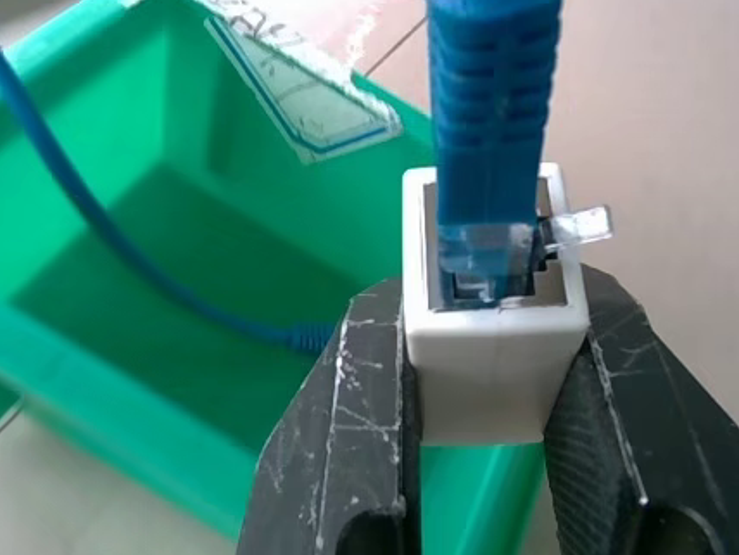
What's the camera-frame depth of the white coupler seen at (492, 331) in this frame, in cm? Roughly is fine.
7 centimetres.
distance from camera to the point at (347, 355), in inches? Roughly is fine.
It's about 3 inches away.
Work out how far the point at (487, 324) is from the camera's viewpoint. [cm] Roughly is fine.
Depth: 7 centimetres.
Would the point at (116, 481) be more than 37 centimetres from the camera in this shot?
no
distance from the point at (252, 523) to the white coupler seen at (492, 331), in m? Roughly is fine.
Just about 0.03 metres.
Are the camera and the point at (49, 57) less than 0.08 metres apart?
no
